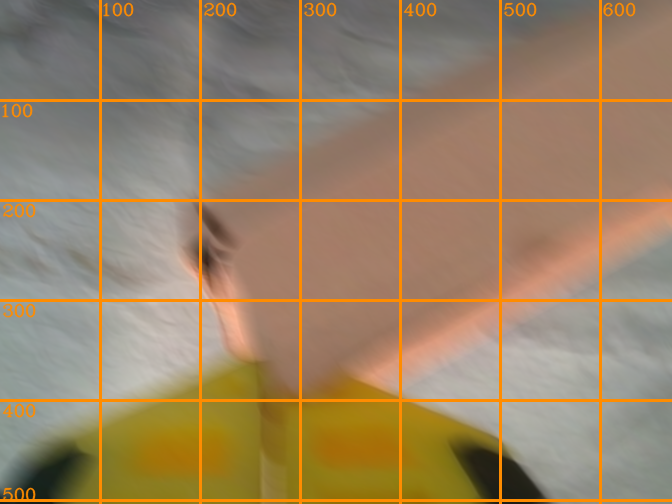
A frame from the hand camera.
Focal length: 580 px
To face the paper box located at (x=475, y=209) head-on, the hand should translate 3.9 centimetres right and 1.8 centimetres up.
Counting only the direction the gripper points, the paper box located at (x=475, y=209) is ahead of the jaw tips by 2.7 centimetres.
